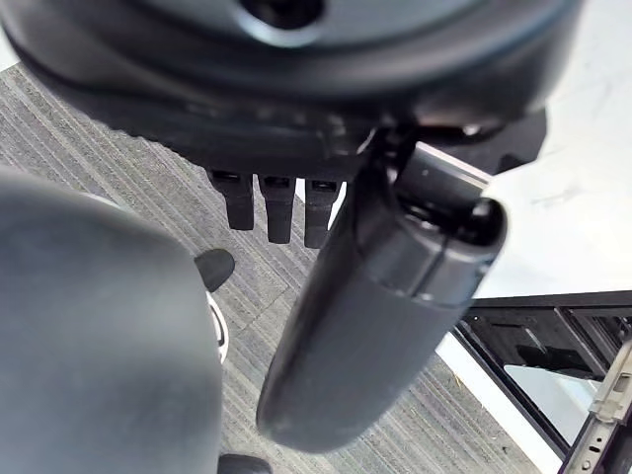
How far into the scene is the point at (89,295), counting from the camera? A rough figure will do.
10 cm.
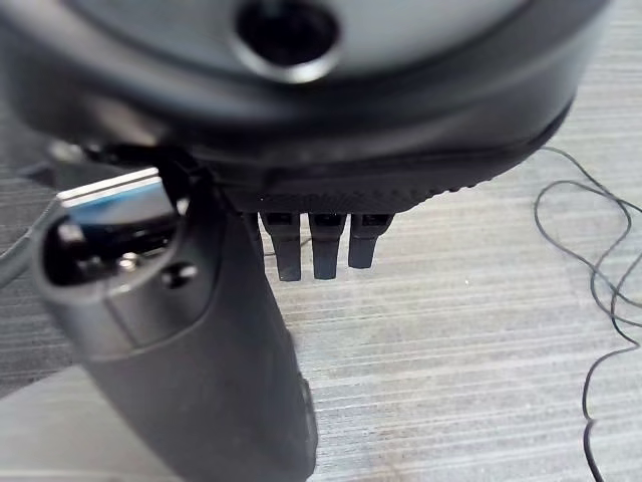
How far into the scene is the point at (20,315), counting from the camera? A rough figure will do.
61 cm.
